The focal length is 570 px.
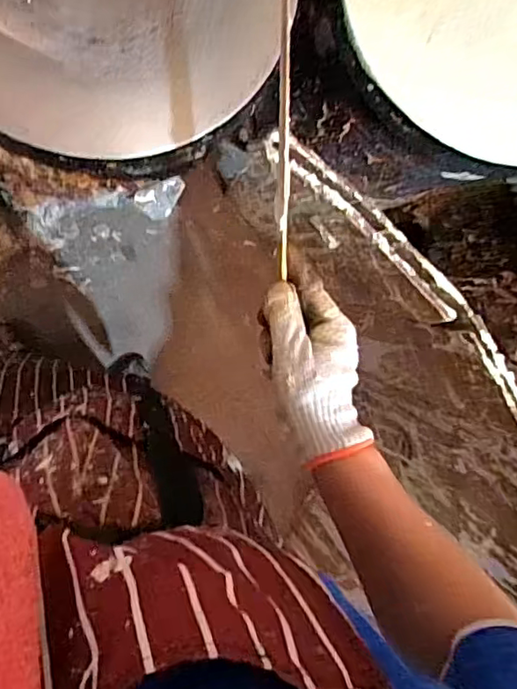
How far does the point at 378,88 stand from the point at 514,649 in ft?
1.575

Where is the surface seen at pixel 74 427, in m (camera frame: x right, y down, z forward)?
(-0.151, 0.065, 0.461)

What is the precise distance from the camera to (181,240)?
1375mm

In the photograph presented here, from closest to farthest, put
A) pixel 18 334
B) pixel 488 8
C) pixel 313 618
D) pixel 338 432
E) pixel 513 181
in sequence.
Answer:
pixel 313 618, pixel 338 432, pixel 488 8, pixel 513 181, pixel 18 334

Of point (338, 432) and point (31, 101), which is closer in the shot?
point (338, 432)

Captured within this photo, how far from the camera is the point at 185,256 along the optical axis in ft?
4.541

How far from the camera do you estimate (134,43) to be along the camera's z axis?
19.39 inches

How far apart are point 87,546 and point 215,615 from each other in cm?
7.1

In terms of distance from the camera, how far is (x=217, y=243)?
1.380 metres

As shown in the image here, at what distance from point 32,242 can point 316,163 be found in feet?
2.825

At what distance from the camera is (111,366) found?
4.421ft

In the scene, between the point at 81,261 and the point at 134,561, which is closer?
the point at 134,561

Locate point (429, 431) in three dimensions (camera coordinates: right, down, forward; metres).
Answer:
(0.272, 0.134, 1.005)

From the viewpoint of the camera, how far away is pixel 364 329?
112.9cm

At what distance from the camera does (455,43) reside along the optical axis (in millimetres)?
582

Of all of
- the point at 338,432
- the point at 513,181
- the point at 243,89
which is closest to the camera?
the point at 338,432

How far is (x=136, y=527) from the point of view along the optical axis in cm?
39.7

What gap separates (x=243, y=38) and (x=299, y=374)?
329 mm

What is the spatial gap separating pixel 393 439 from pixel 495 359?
1.463ft

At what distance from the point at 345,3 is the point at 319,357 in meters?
0.376

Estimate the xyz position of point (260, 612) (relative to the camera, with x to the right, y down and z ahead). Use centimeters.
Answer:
(-0.1, 11.3, 26.4)

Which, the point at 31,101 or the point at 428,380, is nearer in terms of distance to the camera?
the point at 31,101

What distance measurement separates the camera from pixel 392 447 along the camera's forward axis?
1.140 m
